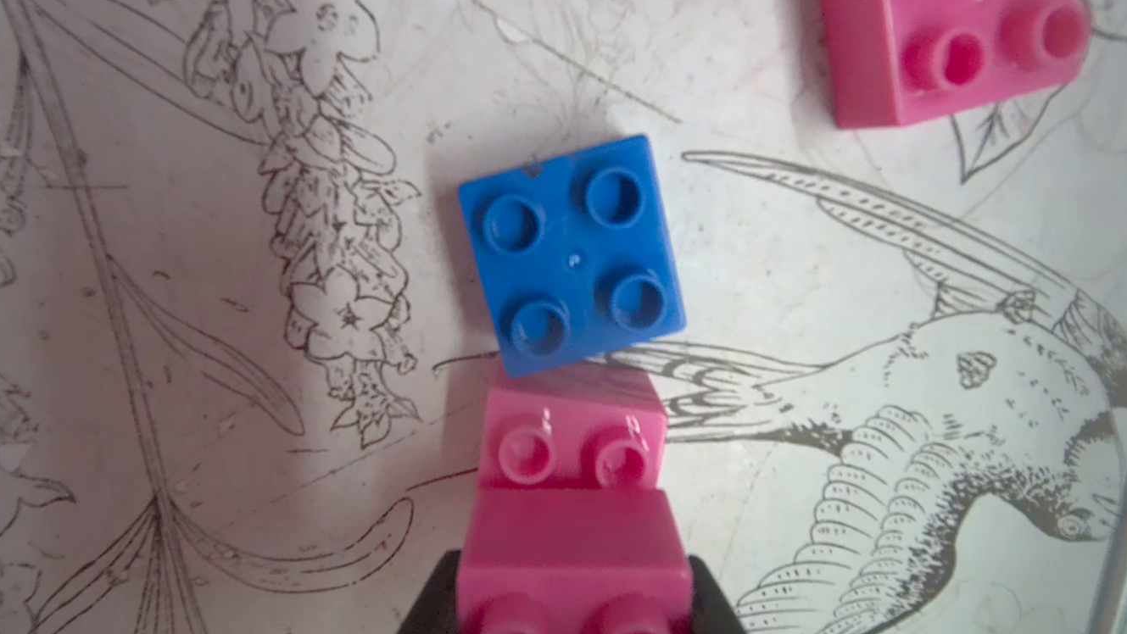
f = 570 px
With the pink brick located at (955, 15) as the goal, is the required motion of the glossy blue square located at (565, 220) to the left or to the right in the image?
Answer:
right
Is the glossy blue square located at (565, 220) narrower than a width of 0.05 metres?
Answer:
yes
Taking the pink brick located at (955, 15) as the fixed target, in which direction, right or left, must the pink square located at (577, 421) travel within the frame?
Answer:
right
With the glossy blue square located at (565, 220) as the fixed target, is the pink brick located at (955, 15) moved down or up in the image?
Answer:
down
